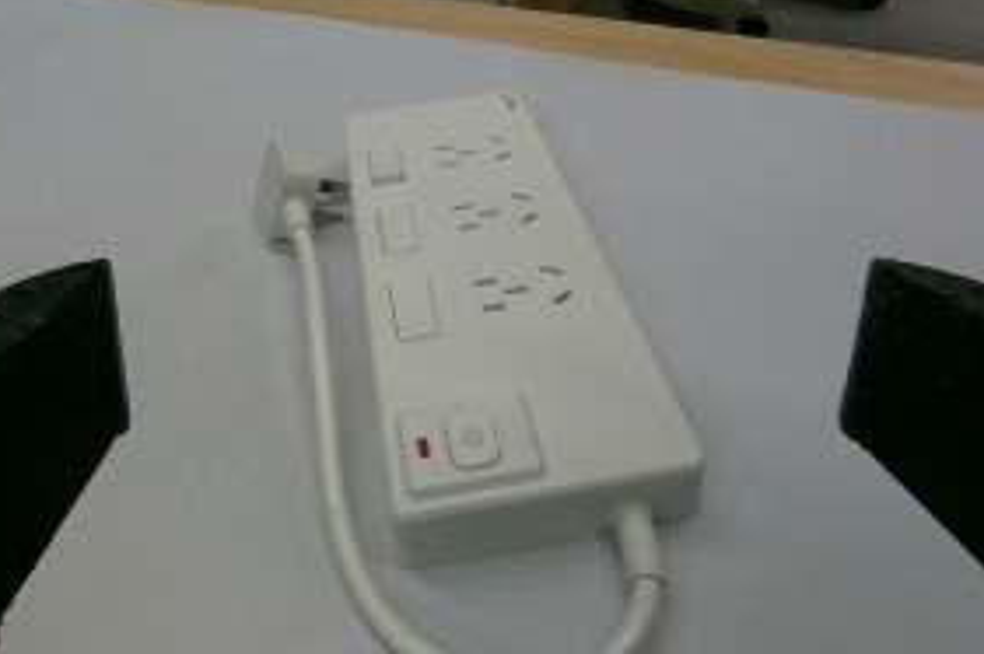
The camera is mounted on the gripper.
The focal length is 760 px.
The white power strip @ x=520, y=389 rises 2.7 cm from the tabletop.
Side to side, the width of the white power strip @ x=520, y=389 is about 8.4 cm.
